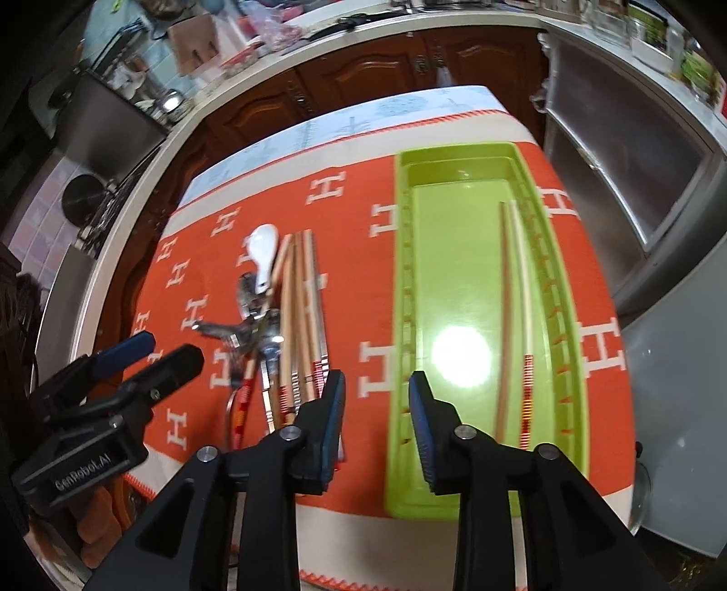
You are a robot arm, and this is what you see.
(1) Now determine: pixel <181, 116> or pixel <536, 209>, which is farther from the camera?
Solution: pixel <181, 116>
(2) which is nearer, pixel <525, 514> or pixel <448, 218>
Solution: pixel <525, 514>
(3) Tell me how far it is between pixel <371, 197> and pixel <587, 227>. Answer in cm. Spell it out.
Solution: seventy-five centimetres
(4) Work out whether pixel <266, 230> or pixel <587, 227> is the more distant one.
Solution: pixel <587, 227>
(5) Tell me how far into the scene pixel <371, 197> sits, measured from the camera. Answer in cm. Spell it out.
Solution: twenty-nine centimetres
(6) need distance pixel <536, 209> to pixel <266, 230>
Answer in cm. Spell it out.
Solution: twenty-nine centimetres
